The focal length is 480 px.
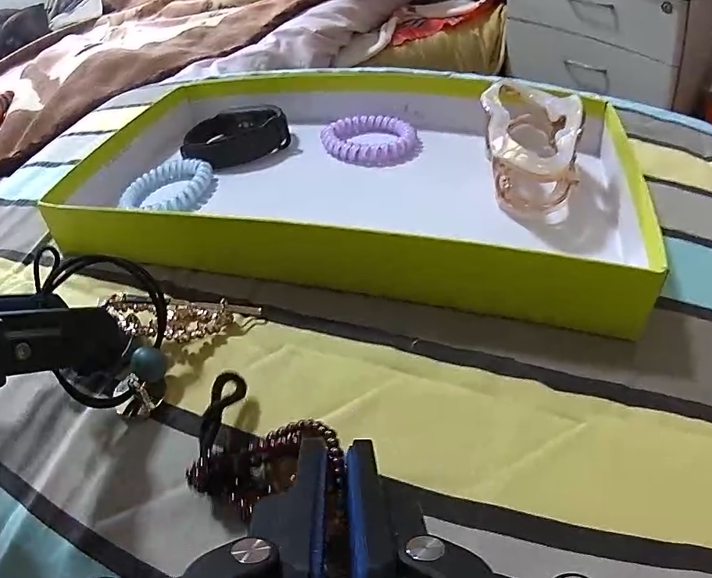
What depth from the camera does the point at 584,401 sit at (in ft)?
0.45

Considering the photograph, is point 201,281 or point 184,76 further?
point 184,76

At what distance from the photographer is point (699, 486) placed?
109 millimetres

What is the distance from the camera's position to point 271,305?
0.586 ft

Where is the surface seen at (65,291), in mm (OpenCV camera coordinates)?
(-137, -1, 199)

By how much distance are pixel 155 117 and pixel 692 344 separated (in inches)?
12.36

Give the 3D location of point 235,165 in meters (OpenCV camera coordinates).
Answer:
(-0.065, -0.069, 0.252)

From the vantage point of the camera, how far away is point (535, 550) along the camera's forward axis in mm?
106

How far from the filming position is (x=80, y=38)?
3.690ft

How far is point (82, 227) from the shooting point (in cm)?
19.7

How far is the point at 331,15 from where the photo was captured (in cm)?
72.2

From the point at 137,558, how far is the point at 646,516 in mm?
146

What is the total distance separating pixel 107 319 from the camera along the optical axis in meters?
0.14

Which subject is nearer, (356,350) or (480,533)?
(480,533)

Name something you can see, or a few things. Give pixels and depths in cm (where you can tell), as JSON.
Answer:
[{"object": "lime-green tray", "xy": [336, 255], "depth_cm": 16.5}, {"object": "gold chain", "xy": [186, 319]}, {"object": "dark red bead bracelet", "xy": [250, 458]}]

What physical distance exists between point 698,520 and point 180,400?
0.557ft

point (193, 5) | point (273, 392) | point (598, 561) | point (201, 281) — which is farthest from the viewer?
point (193, 5)

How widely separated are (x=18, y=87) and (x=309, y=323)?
99.9cm
